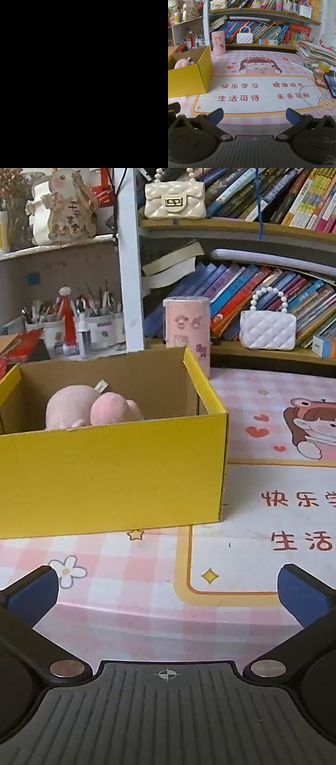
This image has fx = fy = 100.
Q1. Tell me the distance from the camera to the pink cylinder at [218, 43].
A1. About 572 mm from the camera.

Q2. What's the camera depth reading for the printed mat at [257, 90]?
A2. Its depth is about 350 mm.

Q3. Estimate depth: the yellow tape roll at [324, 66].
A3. That's 465 mm.

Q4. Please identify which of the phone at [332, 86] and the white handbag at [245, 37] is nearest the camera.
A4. The phone is closest.

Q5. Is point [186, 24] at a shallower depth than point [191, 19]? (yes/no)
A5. no

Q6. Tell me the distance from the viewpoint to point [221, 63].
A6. Maybe 518 mm.

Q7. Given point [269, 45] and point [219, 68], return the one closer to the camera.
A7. Point [219, 68] is nearer the lens.

